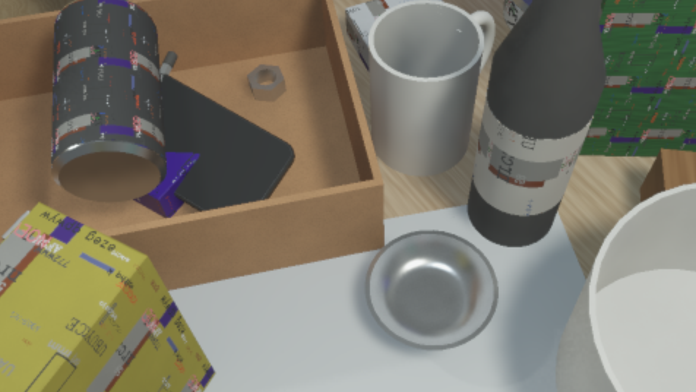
What's the depth to the point at (658, 278)?
~44.4 cm
How much distance separates the camera from the can at (107, 101)?
~41.5 cm
Guess how far the nut at (266, 76) is from the lens.
~55.3 cm
Report the point-to-point distance between the nut at (266, 76) and the point at (199, 385).
~25.0 cm
Looking at this photo, what's the depth of the point at (171, 101)?
~50.0 cm
Q: distance between the can at (107, 101) and the point at (658, 278)?
~35.9 cm
